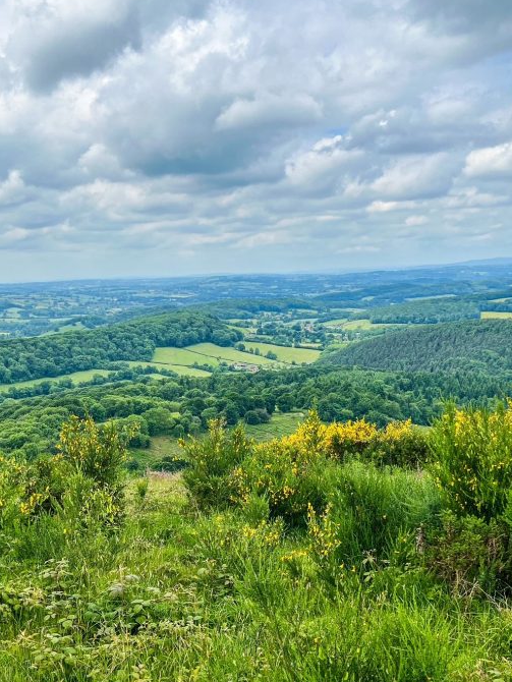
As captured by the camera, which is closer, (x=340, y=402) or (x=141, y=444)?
(x=141, y=444)

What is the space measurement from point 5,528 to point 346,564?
4.18m

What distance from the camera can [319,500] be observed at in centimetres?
919

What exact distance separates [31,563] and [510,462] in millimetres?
5576

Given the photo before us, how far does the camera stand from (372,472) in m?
6.98

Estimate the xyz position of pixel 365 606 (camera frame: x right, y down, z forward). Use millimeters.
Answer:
(940, 2299, 4343)

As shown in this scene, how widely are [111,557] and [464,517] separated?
408 centimetres

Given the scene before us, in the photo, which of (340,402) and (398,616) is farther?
(340,402)

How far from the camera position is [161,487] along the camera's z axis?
51.1 ft

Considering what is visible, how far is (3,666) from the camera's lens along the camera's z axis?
3340mm

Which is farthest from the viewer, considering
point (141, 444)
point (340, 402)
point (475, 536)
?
point (340, 402)

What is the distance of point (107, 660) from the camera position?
3.42 metres

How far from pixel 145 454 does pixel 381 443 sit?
48.4m

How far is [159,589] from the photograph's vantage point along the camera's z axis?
15.7 feet

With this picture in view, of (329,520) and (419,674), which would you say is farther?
(329,520)

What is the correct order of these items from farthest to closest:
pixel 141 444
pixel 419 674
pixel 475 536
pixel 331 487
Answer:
pixel 141 444
pixel 331 487
pixel 475 536
pixel 419 674

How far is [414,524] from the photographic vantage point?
6.09m

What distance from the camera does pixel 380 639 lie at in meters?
2.83

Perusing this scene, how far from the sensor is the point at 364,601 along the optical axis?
444 centimetres

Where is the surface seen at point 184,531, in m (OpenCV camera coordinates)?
(-1.11, 3.01, 7.78)

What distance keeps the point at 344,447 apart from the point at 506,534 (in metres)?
11.0

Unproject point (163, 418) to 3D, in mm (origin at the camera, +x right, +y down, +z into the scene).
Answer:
(-12729, 11051, 69599)

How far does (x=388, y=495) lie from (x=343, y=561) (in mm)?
1079
